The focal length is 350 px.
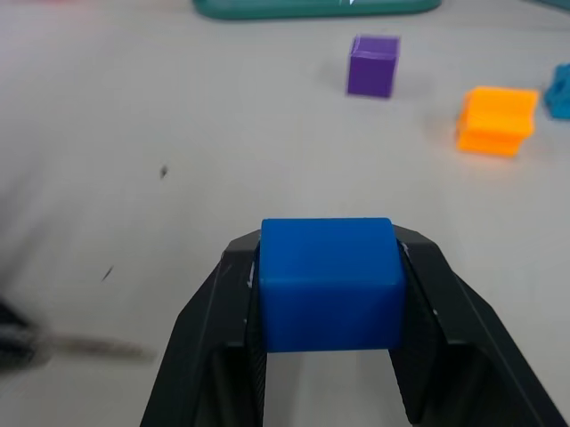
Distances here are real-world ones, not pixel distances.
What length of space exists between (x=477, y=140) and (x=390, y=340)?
165mm

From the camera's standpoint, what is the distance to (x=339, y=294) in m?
0.07

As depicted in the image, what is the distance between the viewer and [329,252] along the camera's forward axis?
73 millimetres

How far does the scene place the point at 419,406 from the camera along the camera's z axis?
63 millimetres

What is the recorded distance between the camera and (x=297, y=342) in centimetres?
7.6

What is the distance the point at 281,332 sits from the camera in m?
0.07

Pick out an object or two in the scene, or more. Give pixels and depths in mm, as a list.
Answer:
- blue block (326, 283): 68 mm

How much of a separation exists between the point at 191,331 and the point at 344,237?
0.120 ft

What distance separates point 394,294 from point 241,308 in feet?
0.10

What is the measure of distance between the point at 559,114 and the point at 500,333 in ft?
0.75

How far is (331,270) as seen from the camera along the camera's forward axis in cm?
6.9

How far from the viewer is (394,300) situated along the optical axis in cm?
7.0

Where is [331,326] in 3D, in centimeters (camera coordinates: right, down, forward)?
(1.0, 2.5, 7.3)

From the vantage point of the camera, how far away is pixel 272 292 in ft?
0.23

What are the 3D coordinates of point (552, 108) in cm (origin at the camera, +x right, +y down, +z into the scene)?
(17.4, -6.6, 22.1)
